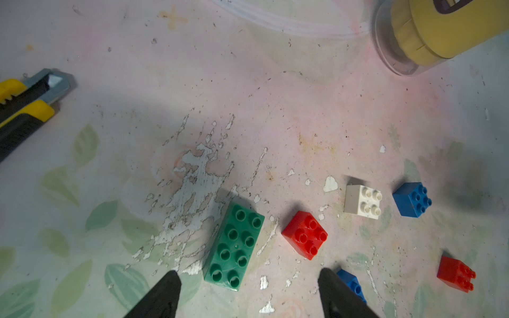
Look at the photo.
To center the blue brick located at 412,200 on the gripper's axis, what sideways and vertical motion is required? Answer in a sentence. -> You'd move 203 millimetres right and 43 millimetres down.
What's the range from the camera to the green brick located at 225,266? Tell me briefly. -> 148 millimetres, roughly.
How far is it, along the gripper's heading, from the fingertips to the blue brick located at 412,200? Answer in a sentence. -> It's 120 millimetres.
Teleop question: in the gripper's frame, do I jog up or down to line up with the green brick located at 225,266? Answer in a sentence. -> It's down in the gripper's frame.
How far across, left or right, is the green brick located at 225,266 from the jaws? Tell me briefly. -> Around 20 millimetres left.
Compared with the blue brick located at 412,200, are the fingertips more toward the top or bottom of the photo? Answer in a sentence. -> The fingertips are nearer the bottom of the photo than the blue brick located at 412,200.
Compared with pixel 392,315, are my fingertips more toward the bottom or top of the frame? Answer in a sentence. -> The fingertips are closer to the top edge than pixel 392,315.
